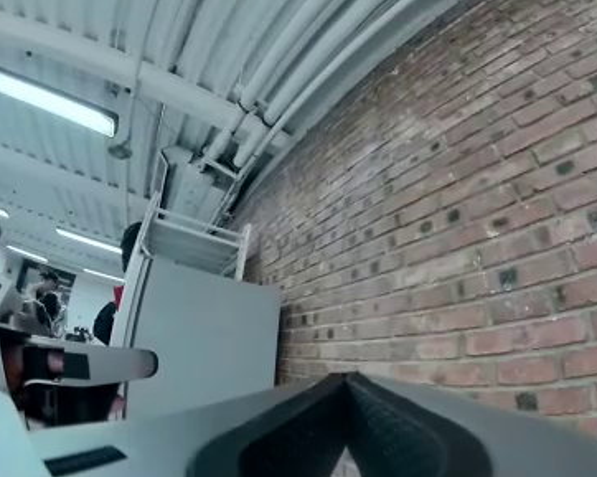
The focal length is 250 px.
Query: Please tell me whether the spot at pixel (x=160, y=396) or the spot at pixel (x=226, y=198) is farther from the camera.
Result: Of the spot at pixel (x=160, y=396) and the spot at pixel (x=226, y=198), the more remote from the camera is the spot at pixel (x=226, y=198).
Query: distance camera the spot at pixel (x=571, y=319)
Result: In camera coordinates, the spot at pixel (x=571, y=319) has a depth of 248mm.
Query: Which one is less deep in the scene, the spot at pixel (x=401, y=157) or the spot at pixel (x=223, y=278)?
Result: Comparing how far the spot at pixel (x=401, y=157) and the spot at pixel (x=223, y=278) are from the camera, the nearer is the spot at pixel (x=401, y=157).
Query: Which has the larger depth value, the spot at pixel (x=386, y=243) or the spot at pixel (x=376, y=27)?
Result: Of the spot at pixel (x=386, y=243) and the spot at pixel (x=376, y=27), the more distant from the viewpoint is the spot at pixel (x=376, y=27).
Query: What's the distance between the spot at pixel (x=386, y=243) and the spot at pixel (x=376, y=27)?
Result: The estimated distance from the spot at pixel (x=376, y=27) to the spot at pixel (x=386, y=243) is 952mm.
